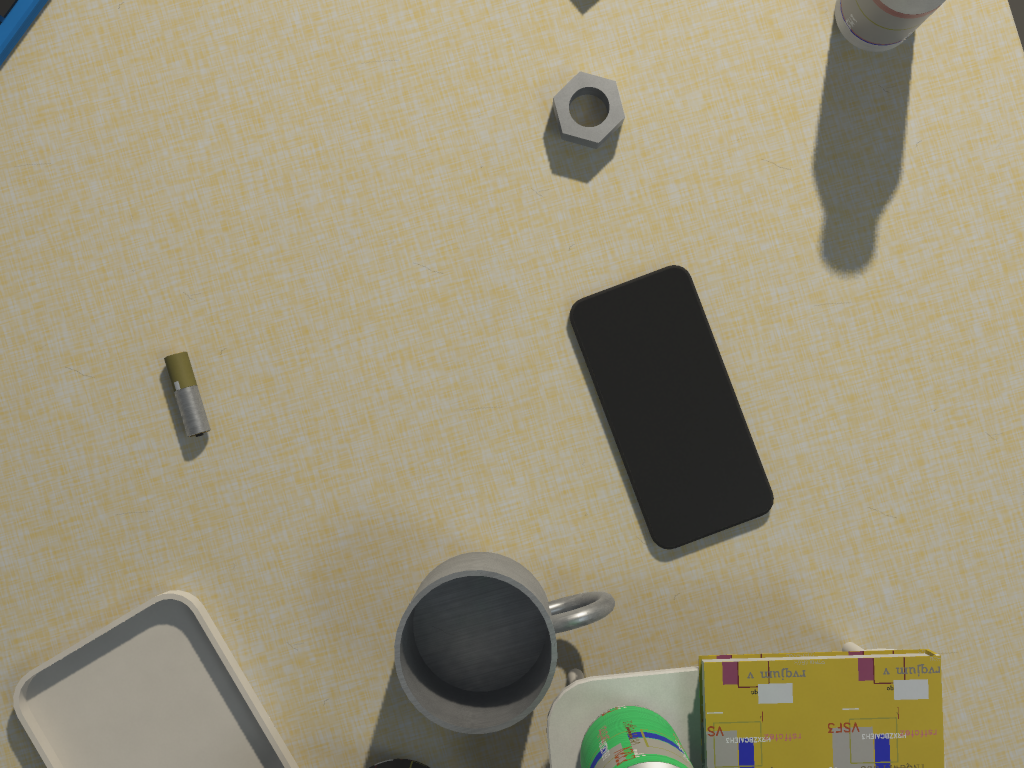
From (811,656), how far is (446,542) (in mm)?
232

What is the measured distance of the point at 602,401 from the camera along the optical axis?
86.6cm

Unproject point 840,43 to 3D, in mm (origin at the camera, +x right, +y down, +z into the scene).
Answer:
(201, -208, 879)

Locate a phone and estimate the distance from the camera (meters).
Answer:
(671,407), 0.865 meters

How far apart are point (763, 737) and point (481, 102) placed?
0.408 metres

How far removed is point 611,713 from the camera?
2.446 ft

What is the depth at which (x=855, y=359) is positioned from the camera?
0.874 meters

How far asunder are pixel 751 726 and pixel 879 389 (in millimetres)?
241

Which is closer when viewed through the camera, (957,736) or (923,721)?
(923,721)

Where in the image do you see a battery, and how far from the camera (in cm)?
(187, 394), 86.0 cm

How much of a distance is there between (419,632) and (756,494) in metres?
0.219

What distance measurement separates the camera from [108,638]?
2.845ft

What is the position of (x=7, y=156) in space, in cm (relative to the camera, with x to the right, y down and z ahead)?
(-30.8, -13.9, 87.8)

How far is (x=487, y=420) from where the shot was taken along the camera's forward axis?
2.866 feet

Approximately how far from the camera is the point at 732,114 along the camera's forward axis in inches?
34.57

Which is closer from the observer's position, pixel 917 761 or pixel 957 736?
pixel 917 761

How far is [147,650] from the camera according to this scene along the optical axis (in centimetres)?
86.7

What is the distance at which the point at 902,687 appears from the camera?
73.9 cm
